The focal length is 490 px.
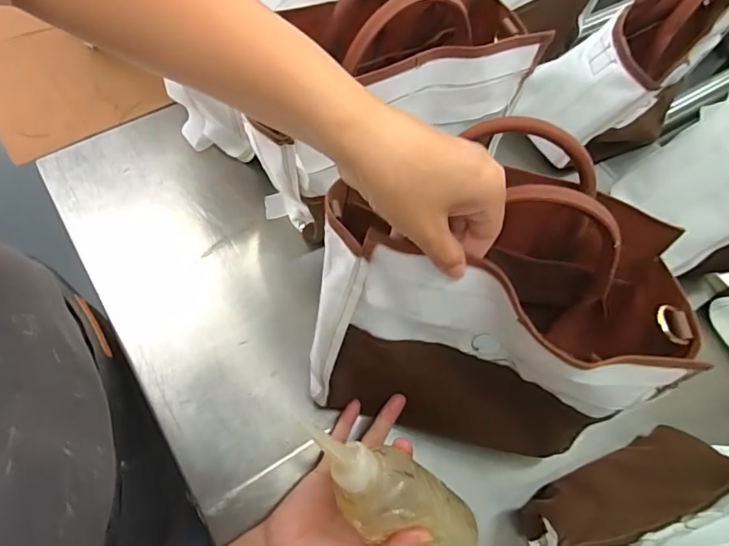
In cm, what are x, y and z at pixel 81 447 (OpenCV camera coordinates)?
(-16.5, 10.2, 27.4)

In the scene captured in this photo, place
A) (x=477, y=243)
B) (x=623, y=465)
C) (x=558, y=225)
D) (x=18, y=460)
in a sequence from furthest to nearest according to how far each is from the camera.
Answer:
(x=623, y=465)
(x=558, y=225)
(x=477, y=243)
(x=18, y=460)

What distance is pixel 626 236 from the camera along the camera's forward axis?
37.2 centimetres

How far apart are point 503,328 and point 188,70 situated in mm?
266

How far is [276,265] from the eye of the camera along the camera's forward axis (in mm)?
514

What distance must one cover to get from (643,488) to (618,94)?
360 mm

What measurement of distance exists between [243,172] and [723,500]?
1.738ft

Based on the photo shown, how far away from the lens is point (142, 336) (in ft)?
1.494

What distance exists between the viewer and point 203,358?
455mm

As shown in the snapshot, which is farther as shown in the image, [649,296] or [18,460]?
[649,296]

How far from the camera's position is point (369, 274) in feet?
1.094

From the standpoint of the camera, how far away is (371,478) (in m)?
0.319

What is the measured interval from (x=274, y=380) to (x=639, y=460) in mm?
337

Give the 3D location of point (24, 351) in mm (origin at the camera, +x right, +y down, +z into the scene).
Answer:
(-189, 44, 257)

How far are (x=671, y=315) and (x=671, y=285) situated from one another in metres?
0.026

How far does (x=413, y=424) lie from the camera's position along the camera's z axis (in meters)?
0.440

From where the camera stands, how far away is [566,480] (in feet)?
1.516

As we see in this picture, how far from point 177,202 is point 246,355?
0.193 meters

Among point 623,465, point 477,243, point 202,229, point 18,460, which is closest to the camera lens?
point 18,460

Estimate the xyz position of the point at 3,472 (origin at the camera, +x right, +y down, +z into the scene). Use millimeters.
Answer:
(-165, 91, 211)

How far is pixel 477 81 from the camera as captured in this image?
1.359 feet

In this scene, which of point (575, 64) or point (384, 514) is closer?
point (384, 514)
